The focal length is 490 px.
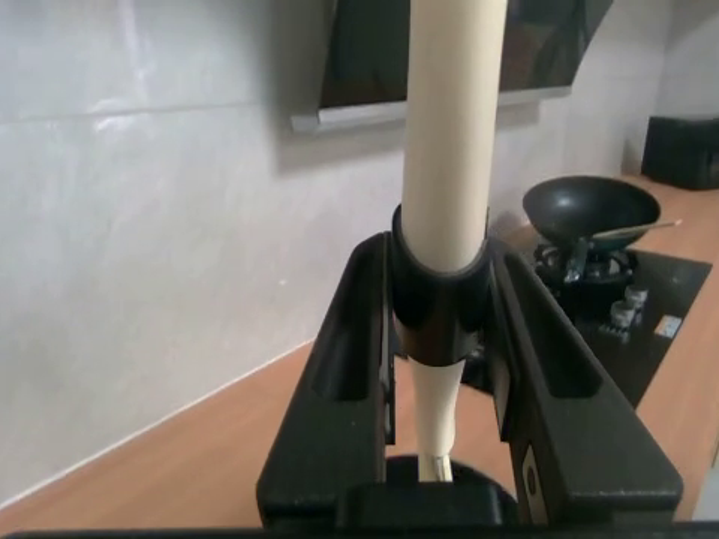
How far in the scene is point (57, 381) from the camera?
20.64 inches

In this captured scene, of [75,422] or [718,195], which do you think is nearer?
[75,422]

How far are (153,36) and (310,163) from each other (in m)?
0.26

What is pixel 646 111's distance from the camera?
1.64 m

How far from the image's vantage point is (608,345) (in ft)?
2.36

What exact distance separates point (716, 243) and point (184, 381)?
45.36 inches

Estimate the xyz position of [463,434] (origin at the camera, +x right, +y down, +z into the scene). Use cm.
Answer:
(12.3, 19.6, 56.6)

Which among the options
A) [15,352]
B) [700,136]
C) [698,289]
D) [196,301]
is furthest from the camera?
[700,136]

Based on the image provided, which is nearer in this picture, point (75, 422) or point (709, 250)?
point (75, 422)

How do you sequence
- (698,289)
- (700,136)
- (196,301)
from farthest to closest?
(700,136), (698,289), (196,301)

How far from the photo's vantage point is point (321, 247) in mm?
777

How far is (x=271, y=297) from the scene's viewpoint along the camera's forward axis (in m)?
0.72

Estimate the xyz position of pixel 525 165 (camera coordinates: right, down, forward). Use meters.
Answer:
(0.389, -0.245, 1.121)

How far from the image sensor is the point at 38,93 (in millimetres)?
453

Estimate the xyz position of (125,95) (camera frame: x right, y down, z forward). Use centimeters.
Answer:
(-23.3, -17.4, 50.6)

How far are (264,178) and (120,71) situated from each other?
0.21 meters

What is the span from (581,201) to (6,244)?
1019 mm

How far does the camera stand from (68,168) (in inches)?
19.07

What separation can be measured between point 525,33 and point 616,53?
29.77 inches

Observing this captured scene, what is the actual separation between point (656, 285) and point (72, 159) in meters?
0.94

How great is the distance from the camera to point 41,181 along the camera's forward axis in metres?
0.47

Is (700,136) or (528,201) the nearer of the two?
(528,201)

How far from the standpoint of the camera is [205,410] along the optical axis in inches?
25.31
